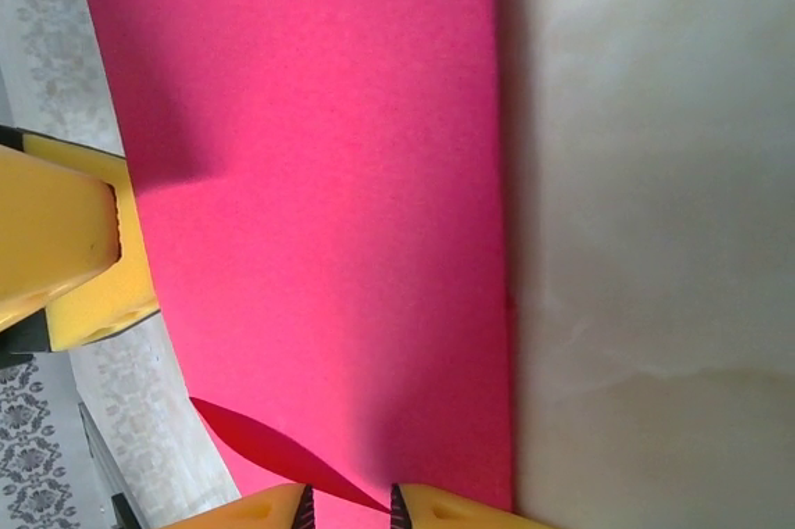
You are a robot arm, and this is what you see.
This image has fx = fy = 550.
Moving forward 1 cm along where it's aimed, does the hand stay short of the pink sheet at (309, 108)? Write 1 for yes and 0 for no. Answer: 1
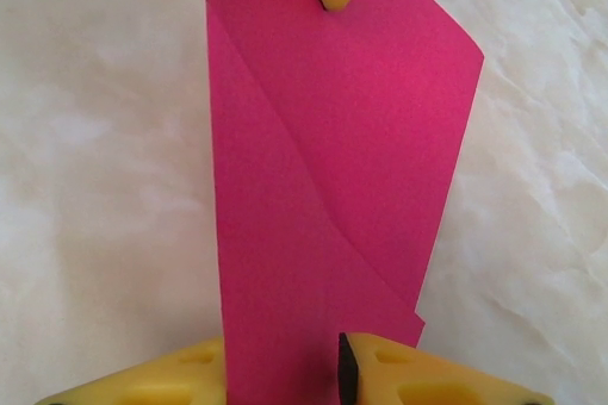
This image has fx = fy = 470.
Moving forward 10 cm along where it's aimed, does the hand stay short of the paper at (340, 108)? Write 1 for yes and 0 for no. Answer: 0
